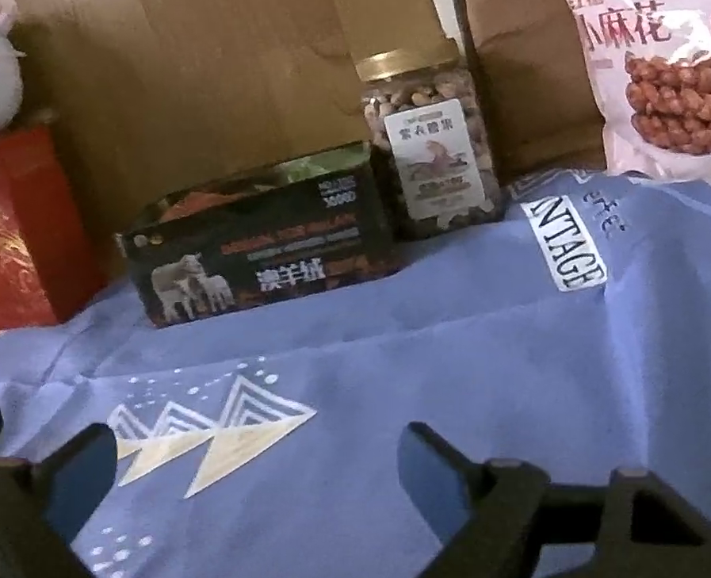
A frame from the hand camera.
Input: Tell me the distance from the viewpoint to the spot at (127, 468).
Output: 28.0 cm.
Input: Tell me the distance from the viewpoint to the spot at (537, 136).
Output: 50.9 cm.
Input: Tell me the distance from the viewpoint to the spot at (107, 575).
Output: 21.3 cm.
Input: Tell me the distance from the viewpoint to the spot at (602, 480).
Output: 19.9 cm.
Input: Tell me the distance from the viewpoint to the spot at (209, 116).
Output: 55.0 cm.
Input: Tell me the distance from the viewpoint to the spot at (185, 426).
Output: 30.5 cm.
